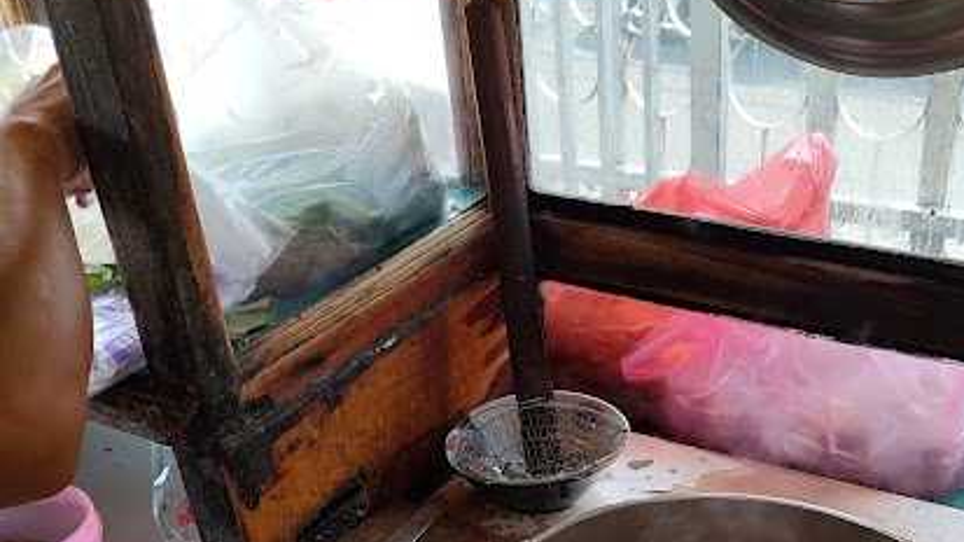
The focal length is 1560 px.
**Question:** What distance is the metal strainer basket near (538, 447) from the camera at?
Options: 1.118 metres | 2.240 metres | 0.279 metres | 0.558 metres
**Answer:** 1.118 metres

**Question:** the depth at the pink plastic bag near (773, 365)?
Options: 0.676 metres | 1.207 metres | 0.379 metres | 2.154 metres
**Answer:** 1.207 metres

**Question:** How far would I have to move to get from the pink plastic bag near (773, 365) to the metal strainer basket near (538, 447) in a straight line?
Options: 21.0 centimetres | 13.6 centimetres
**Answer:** 21.0 centimetres

